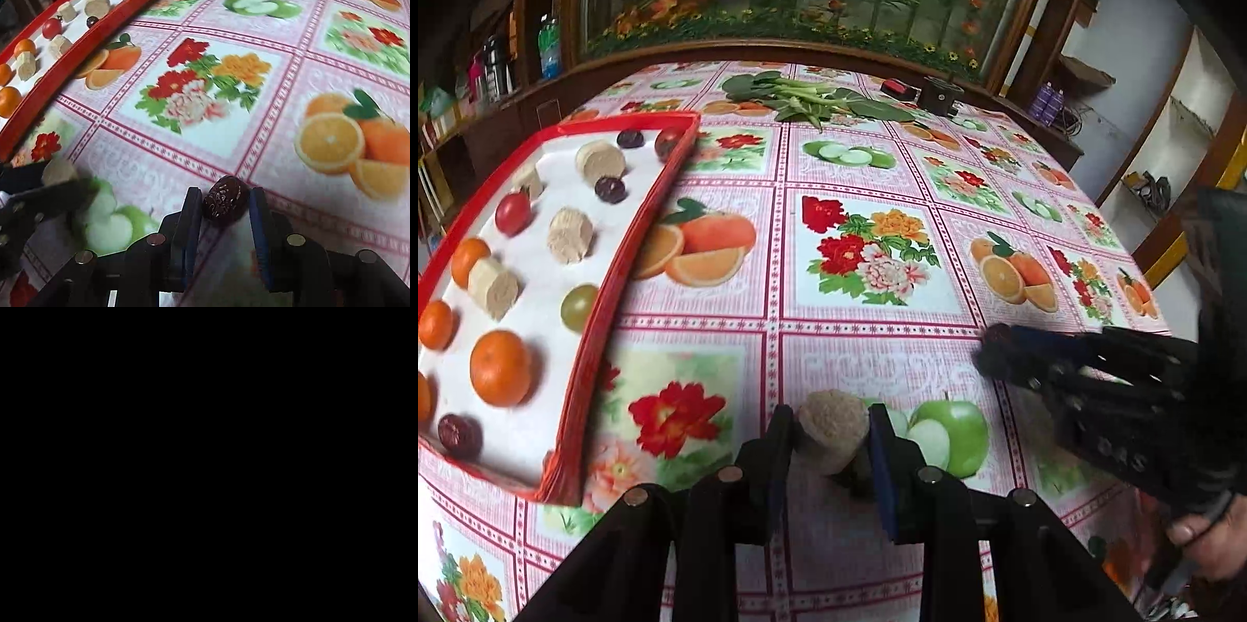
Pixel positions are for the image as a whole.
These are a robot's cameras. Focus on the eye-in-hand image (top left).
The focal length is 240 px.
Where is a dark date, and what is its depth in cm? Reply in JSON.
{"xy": [224, 200], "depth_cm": 11.7}
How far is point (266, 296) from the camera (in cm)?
9.9
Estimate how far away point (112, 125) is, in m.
0.169
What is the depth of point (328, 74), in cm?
16.9
